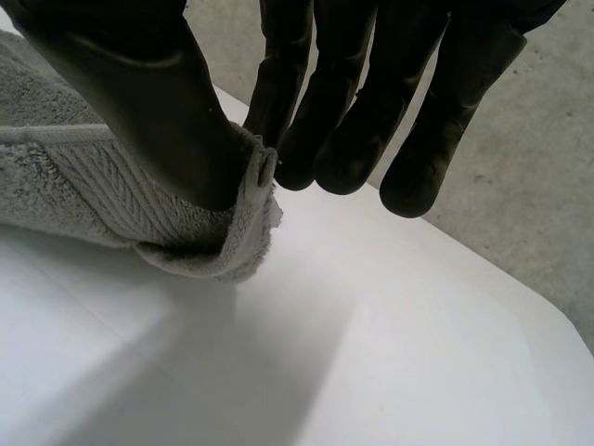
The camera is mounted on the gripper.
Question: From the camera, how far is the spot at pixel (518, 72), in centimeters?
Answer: The camera is 53.7 cm from the spot at pixel (518, 72).

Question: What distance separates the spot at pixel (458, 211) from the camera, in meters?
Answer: Its depth is about 0.621 m.

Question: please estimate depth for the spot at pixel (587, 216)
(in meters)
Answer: That's 0.555 m.

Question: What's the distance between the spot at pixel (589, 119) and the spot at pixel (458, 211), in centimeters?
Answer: Close to 22.0 cm.

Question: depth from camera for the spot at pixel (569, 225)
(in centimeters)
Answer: Somewhere near 56.6 cm.

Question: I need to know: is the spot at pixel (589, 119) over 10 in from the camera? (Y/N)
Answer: Y

